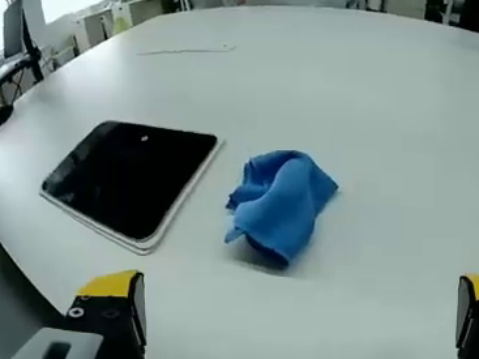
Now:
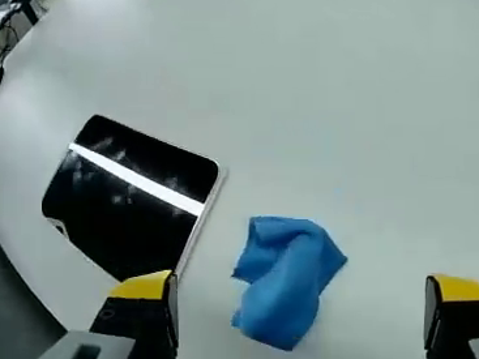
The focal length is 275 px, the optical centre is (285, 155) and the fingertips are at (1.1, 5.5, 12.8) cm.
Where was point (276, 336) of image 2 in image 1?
[269, 239]
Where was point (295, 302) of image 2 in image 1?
[288, 208]
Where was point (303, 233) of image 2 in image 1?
[291, 157]
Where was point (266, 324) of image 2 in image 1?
[259, 225]
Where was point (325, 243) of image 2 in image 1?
[313, 167]
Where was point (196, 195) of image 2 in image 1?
[194, 158]
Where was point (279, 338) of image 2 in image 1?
[273, 242]
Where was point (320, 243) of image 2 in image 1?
[307, 164]
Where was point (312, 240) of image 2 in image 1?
[300, 162]
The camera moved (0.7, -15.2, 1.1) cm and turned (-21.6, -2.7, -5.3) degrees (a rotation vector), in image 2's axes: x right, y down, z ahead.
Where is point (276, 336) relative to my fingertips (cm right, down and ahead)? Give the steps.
Match in image 1: (269, 239)
Lens distortion: too large to triangulate
Depth ≈ 17.5 cm
Right of the camera ≈ -0.8 cm
Down from the camera ≈ 13.7 cm
Offset = (right, down, depth) − fingertips = (-0.8, 13.7, 17.5) − (1.1, 5.5, 12.8) = (-1.9, 8.2, 4.7) cm
Between the fingers? no
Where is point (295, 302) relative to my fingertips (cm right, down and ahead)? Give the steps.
Match in image 1: (288, 208)
Lens distortion: too large to triangulate
Depth ≈ 18.8 cm
Right of the camera ≈ 0.7 cm
Down from the camera ≈ 11.2 cm
Offset = (right, down, depth) − fingertips = (0.7, 11.2, 18.8) − (1.1, 5.5, 12.8) = (-0.4, 5.7, 6.0) cm
Between the fingers? no
